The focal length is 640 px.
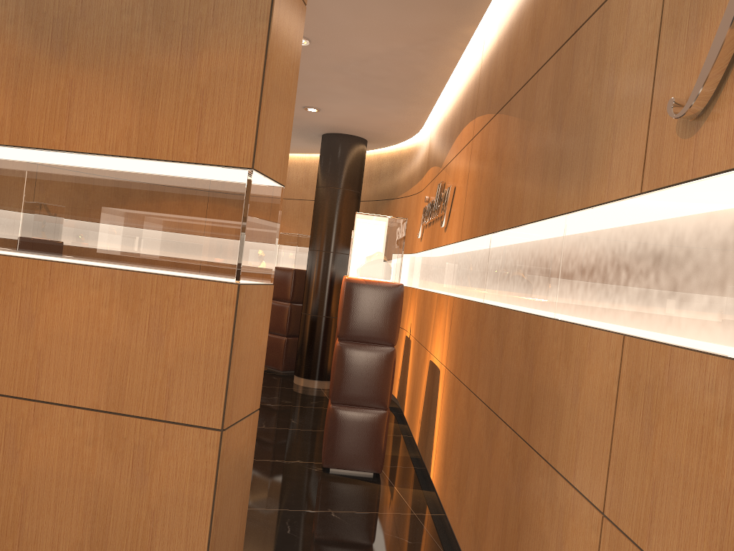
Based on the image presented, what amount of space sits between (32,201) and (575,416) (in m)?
2.07

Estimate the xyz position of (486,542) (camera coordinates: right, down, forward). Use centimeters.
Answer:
(56, 125, 299)

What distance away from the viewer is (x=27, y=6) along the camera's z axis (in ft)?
7.73

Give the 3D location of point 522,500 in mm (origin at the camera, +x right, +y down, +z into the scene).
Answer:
(620, 894, 2528)

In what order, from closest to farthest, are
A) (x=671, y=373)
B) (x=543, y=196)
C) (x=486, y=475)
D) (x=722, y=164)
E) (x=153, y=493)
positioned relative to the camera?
(x=722, y=164) → (x=671, y=373) → (x=153, y=493) → (x=543, y=196) → (x=486, y=475)

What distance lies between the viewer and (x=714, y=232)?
1431mm

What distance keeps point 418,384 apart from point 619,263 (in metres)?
4.13

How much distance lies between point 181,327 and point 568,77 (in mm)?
1806

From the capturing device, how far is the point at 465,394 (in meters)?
3.82

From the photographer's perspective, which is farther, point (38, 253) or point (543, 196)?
point (543, 196)

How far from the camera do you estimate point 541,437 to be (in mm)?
2397

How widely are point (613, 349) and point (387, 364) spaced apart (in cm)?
306

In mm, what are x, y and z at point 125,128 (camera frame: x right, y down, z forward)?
(-872, -531, 2291)

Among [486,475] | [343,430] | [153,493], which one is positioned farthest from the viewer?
[343,430]

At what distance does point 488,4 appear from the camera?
158 inches

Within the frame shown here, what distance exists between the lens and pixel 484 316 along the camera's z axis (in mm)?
3557

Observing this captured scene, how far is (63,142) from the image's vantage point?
233 centimetres

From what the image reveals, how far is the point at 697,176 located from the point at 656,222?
0.69 feet

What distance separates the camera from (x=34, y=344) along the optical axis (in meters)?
2.33

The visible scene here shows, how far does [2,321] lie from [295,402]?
16.7ft

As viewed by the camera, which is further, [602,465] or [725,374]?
[602,465]

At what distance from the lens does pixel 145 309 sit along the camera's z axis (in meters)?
2.27

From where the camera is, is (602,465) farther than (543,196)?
No
